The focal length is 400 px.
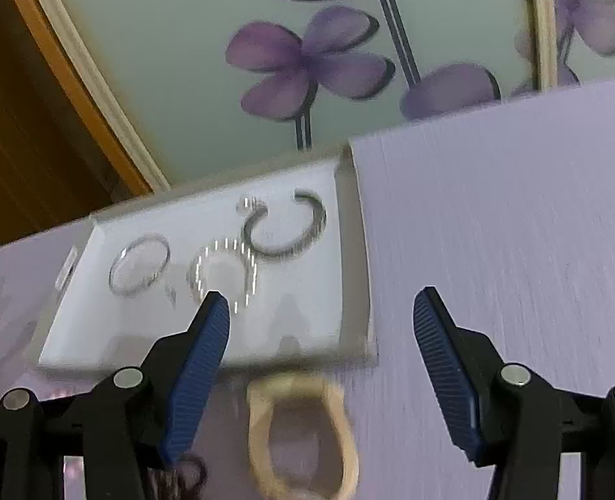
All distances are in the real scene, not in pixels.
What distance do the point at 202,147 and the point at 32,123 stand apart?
53.45 inches

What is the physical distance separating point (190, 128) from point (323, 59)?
29.1 centimetres

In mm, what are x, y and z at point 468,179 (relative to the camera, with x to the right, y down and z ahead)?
(125, -53, 293)

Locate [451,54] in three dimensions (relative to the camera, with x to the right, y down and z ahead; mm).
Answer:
(255, -338, 615)

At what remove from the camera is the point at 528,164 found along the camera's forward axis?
0.280 m

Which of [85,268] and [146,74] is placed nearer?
[85,268]

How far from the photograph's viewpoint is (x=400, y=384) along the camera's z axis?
21.4cm

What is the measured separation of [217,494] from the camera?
20.1 centimetres

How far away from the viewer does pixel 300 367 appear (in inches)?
9.06

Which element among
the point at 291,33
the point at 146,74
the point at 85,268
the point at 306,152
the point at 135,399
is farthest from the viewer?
the point at 146,74

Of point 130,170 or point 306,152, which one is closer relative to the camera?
point 306,152

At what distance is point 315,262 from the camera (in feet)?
0.960

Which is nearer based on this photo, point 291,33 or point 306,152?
point 306,152

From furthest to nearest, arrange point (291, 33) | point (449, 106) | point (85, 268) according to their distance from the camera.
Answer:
1. point (449, 106)
2. point (291, 33)
3. point (85, 268)

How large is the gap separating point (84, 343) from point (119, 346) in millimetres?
47

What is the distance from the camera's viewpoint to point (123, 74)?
25.43 inches

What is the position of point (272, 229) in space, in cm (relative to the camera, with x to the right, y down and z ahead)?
(-2.9, -1.7, 33.0)

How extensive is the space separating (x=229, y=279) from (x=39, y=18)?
0.638 meters

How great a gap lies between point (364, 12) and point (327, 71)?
12.6 cm

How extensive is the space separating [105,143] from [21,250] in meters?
0.333

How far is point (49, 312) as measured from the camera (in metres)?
0.329

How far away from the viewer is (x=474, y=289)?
234 millimetres

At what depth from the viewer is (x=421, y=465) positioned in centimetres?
18.0
